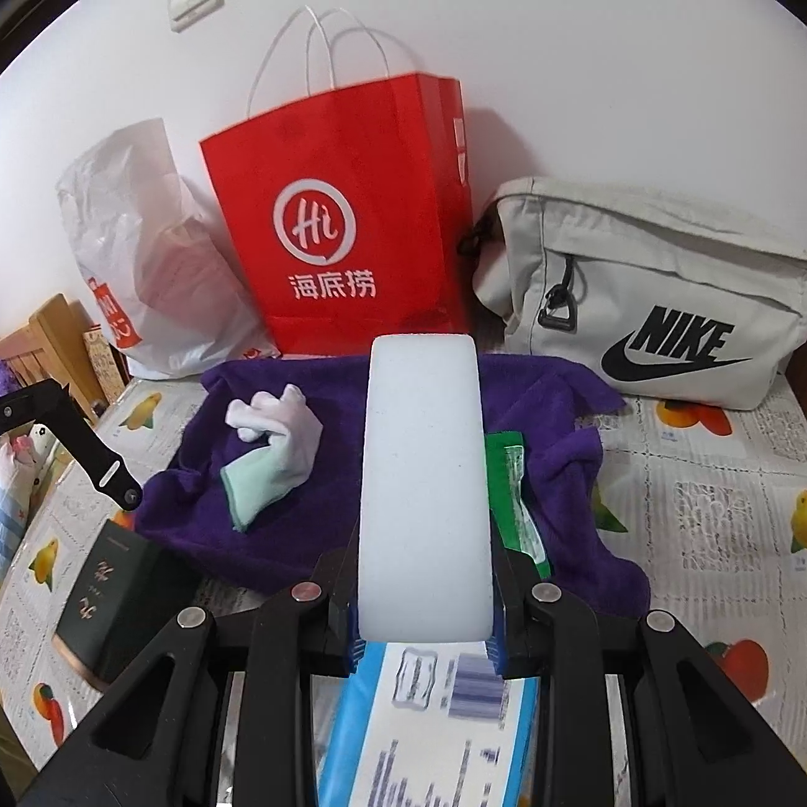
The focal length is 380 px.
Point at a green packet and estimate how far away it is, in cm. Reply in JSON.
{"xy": [506, 446], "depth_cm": 27.3}
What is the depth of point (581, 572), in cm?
18.4
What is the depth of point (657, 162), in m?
0.273
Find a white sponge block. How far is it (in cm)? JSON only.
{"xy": [423, 575], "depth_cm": 7.9}
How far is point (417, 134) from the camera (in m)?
0.224
